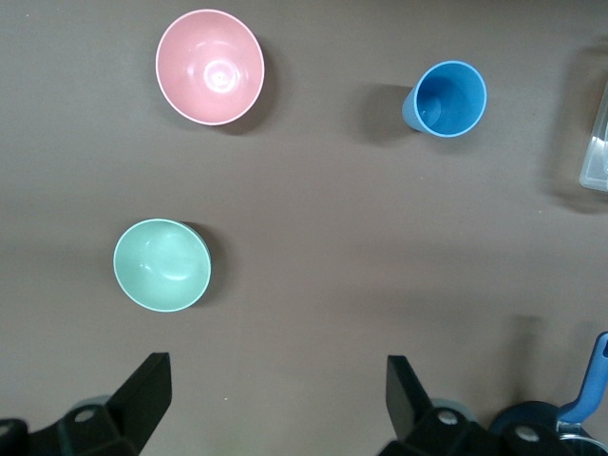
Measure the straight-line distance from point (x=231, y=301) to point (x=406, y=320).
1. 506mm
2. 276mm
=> 2.
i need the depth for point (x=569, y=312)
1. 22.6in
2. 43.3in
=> 1.
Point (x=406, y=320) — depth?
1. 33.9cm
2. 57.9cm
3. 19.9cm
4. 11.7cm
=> 2.
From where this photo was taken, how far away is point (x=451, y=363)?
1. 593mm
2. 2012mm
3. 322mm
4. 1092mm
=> 1.
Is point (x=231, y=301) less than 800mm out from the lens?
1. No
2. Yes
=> 2.
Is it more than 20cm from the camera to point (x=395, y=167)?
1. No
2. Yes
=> 2.
